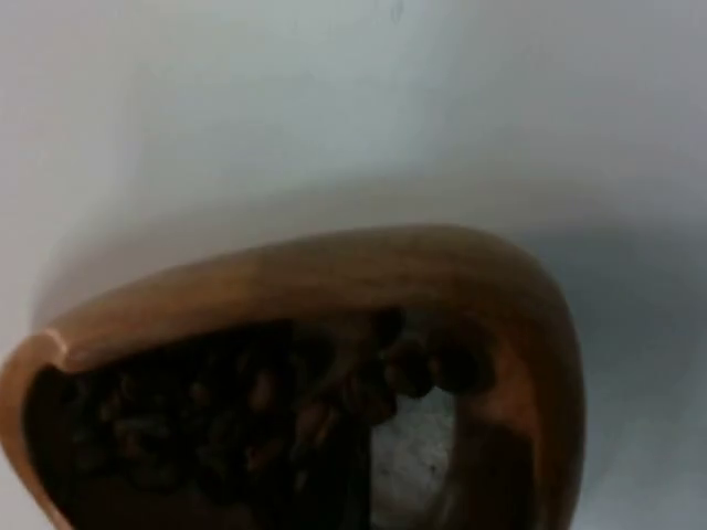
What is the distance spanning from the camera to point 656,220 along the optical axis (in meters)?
0.11

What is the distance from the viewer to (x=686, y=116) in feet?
0.34

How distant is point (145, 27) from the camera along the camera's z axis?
0.355 ft

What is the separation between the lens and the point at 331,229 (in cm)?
11.4

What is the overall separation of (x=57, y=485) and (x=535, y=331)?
3.25 inches

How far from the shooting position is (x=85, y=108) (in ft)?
0.37

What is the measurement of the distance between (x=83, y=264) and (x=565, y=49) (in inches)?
3.44

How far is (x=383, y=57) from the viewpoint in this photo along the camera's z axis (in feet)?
0.35

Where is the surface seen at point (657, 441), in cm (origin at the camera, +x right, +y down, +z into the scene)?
(5.3, 2.7, 11.8)

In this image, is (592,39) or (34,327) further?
(34,327)

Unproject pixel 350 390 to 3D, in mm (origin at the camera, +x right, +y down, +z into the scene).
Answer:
(0, 18, 114)

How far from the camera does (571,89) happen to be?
0.10 meters

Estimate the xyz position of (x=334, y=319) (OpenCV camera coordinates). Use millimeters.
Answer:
(-3, 6, 112)

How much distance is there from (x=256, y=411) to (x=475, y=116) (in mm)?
61

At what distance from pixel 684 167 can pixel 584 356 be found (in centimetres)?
3.4

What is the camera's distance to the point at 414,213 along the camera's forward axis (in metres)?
0.11

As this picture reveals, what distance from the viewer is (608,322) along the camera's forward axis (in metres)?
0.11

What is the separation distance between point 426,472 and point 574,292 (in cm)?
4.0

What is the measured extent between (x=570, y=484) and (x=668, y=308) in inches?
1.36
